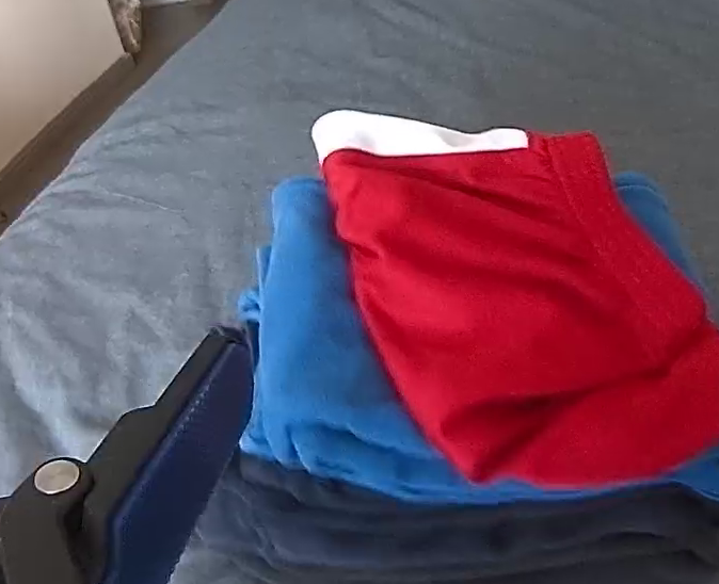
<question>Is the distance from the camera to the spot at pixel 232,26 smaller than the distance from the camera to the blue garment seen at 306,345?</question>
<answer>No</answer>
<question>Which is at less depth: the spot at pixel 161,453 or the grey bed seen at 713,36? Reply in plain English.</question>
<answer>The spot at pixel 161,453, by the look of it.</answer>
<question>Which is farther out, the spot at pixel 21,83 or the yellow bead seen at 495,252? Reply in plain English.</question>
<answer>I can't spot any yellow bead.</answer>
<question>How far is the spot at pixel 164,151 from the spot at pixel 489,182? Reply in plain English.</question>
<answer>Roughly 526 mm in a straight line.</answer>
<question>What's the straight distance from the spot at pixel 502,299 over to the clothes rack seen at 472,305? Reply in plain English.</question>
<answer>I can't answer that: there isn't a clothes rack in the photo.</answer>
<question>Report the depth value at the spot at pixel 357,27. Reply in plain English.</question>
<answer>The spot at pixel 357,27 sits about 878 mm away.</answer>
